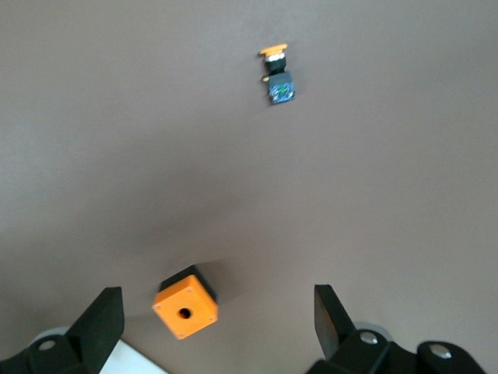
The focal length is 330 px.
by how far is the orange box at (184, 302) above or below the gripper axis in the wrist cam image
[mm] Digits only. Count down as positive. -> +183
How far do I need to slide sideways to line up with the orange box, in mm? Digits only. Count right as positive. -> -73
